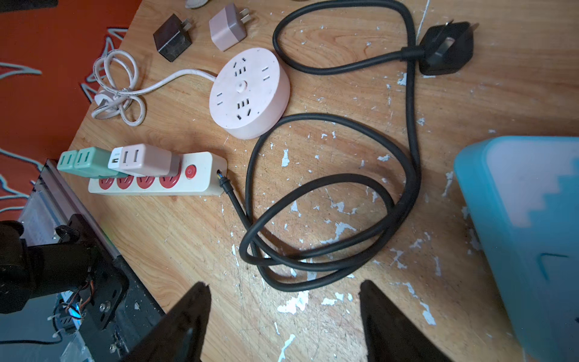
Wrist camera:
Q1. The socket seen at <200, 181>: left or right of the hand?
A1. Left

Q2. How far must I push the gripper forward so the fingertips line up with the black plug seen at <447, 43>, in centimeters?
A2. 13.0cm

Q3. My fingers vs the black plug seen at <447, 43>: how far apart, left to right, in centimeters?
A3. Right 13.2cm

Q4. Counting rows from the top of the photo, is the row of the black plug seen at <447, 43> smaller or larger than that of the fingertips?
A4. Smaller

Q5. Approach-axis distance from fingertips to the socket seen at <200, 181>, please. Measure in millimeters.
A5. 148mm

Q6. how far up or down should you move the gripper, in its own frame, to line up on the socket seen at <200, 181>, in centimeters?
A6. Down 2.4cm

